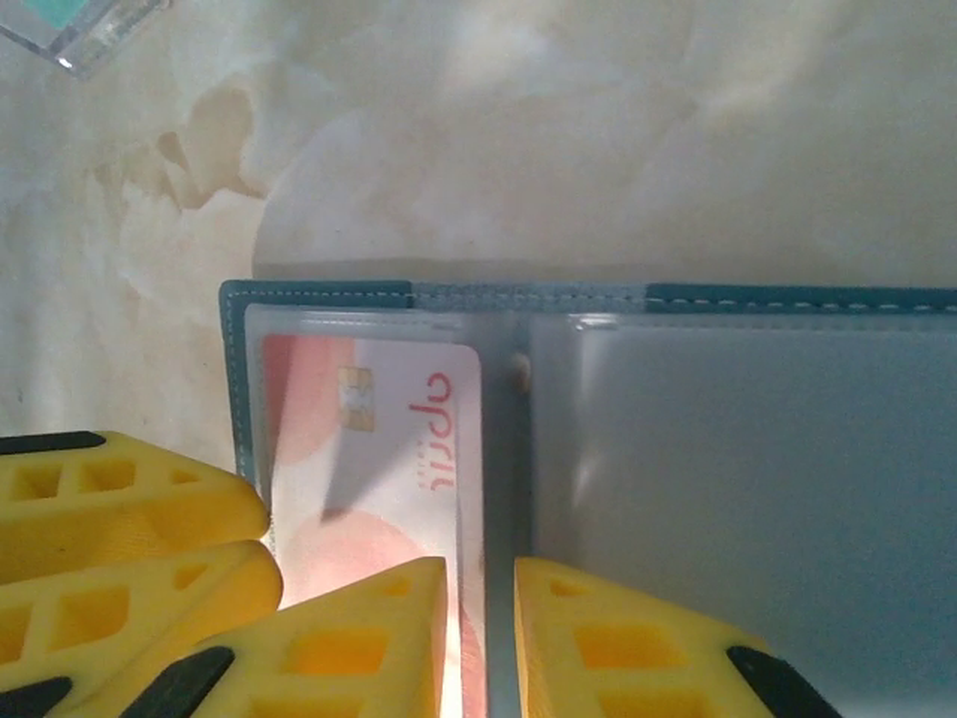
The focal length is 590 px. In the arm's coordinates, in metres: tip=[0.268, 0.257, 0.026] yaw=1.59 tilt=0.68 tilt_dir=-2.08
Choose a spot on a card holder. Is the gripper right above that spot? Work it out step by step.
Card holder: pixel (736, 452)
Where the gripper would land: (482, 587)
Offset right in the image ≈ 0.035 m
Offset up in the image ≈ 0.026 m
Image right, in the arm's axes = (cos(yaw), sin(yaw)) = (cos(1.59), sin(1.59)) = (-0.019, 1.000)
Image up, in the arm's axes = (-sin(yaw), cos(yaw)) = (-1.000, -0.019)
Move = offset right · image right + offset up · image up = 0.035 · (-0.019, 1.000) + 0.026 · (-1.000, -0.019) = (-0.027, 0.035) m
Goal = tip + move = (0.268, 0.257) + (-0.027, 0.035) = (0.241, 0.292) m
Distance to move = √((-0.027)² + 0.035²) = 0.044 m
Lined up (within 0.02 m)? 0.044 ≥ 0.02, so no
